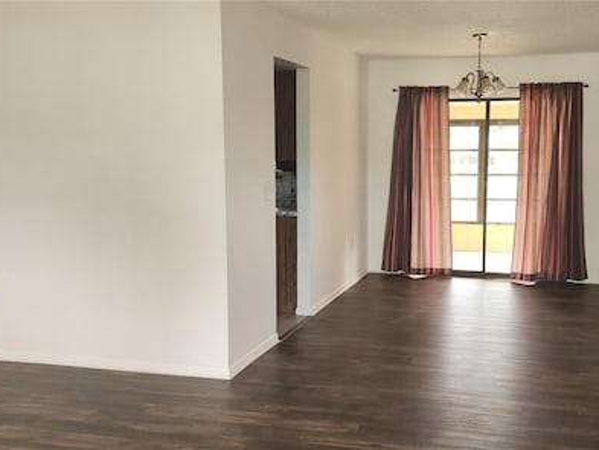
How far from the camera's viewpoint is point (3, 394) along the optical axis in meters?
3.67

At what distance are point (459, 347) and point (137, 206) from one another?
2233 mm

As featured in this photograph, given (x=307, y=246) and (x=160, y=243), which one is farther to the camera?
(x=307, y=246)

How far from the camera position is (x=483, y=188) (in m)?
6.71

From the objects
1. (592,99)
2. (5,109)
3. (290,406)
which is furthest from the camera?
(592,99)

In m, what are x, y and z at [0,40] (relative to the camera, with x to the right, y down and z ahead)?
(-1.74, -1.08, 4.04)

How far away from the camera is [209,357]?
12.6 feet

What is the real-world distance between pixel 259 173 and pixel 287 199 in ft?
4.17

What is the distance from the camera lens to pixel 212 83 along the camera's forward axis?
3.63 meters

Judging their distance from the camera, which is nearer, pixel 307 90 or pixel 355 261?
pixel 307 90

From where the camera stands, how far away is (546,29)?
4792 millimetres

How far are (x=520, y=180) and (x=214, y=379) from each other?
394 cm

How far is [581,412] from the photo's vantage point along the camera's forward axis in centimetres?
312

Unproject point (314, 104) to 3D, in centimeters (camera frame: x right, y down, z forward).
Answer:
(12, -95, 515)

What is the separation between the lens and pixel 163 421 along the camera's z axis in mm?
3222

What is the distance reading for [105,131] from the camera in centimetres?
388

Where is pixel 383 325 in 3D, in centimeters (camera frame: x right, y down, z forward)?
(63, 76, 488)

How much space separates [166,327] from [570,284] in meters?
4.23

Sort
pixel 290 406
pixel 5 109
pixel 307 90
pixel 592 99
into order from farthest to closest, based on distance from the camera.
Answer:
pixel 592 99
pixel 307 90
pixel 5 109
pixel 290 406

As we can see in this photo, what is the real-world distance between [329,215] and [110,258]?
2.16 m

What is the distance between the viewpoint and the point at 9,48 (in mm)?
4027

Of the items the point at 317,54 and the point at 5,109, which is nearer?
the point at 5,109

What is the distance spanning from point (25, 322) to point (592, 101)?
17.2ft
